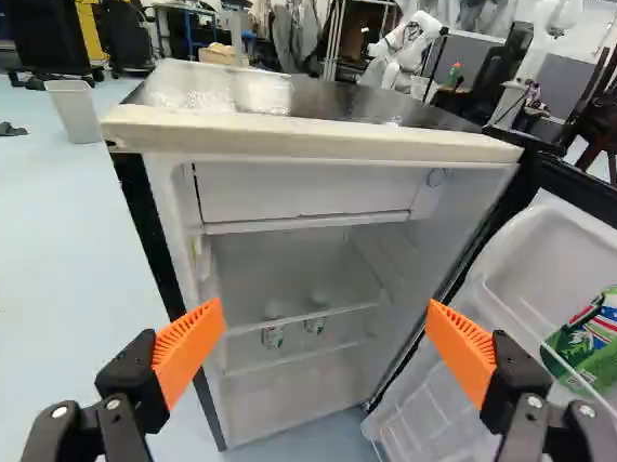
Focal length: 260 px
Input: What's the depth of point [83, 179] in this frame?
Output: 1.63 m
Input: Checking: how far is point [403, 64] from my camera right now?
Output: 2.15 m
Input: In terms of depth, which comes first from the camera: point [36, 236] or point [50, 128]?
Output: point [36, 236]
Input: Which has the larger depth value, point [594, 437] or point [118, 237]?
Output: point [118, 237]
